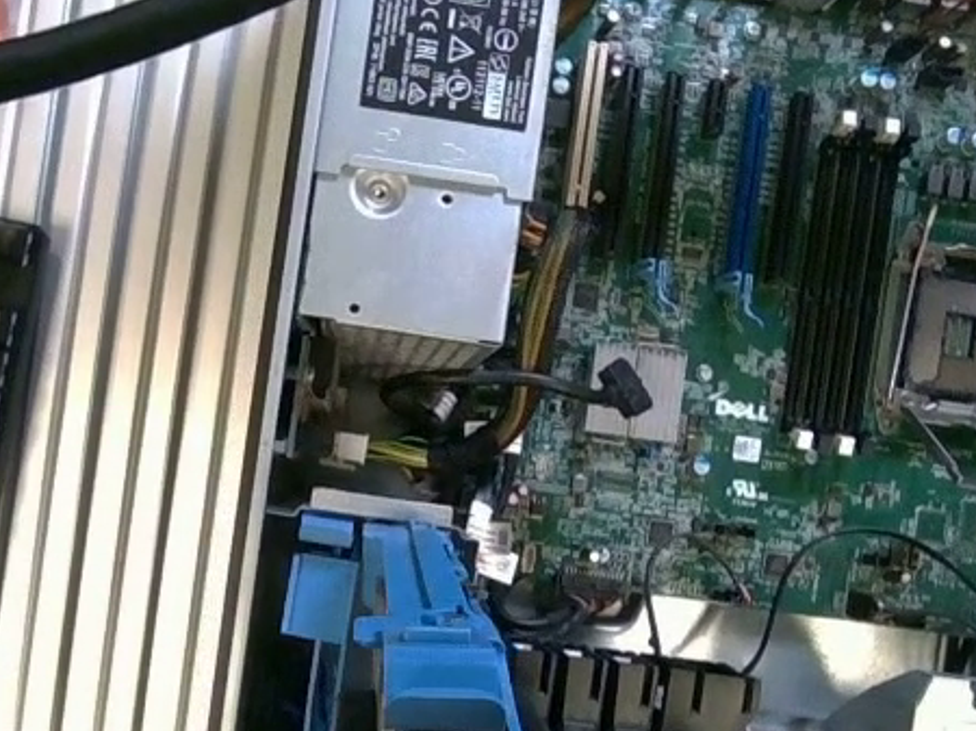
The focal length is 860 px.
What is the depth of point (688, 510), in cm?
41.3
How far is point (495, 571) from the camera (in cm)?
35.2
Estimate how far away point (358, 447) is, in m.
0.324
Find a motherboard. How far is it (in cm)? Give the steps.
Location: (816, 267)
Endpoints: (783, 571), (824, 8)
Size in the image = sqrt((824 - 783)**2 + (571 - 8)**2) = 564 px
Physical size ~ 27.4 cm
Distance = focal length * physical size / size in the image = 860 * 27.4 / 564 = 41.8 cm
